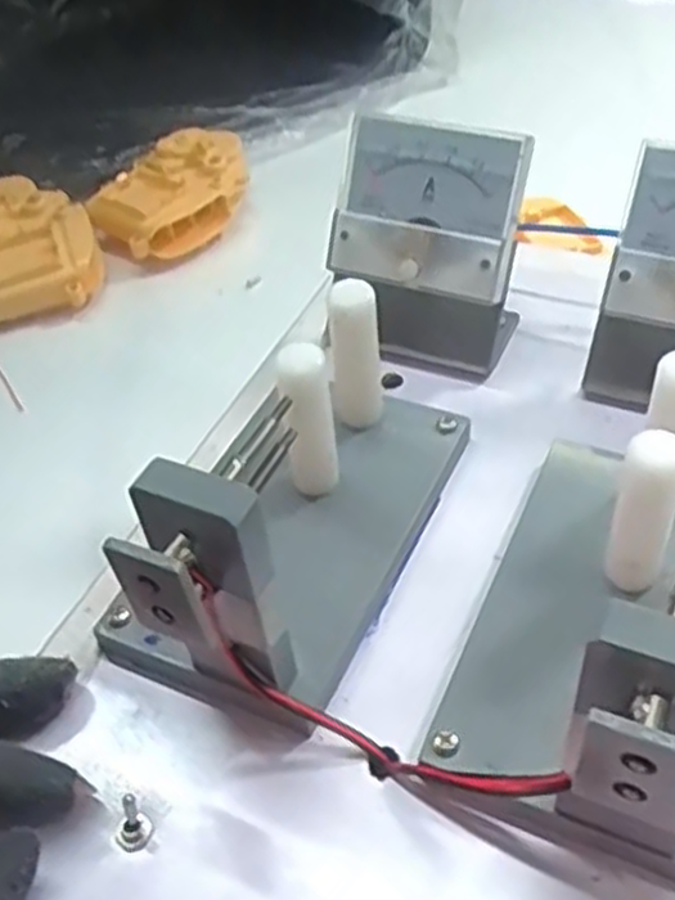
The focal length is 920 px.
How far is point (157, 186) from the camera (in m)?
0.504
